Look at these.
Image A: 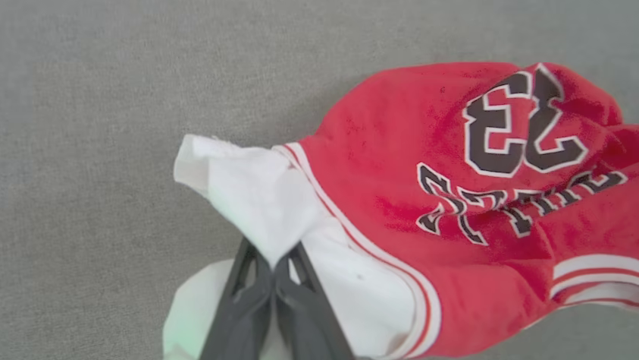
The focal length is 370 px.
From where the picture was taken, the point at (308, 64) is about 0.327 m away.
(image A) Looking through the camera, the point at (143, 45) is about 0.300 m away.
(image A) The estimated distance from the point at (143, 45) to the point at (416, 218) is 0.257 m.
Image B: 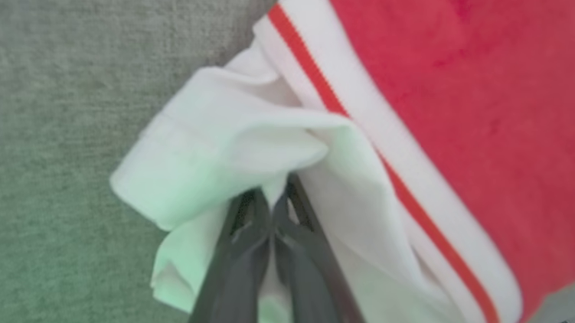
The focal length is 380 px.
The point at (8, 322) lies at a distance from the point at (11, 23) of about 0.068 m.
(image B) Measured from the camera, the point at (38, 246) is 0.084 m away.
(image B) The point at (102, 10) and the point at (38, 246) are 0.054 m apart.
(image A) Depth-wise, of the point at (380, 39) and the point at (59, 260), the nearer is the point at (59, 260).
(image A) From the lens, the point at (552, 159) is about 0.269 m away.
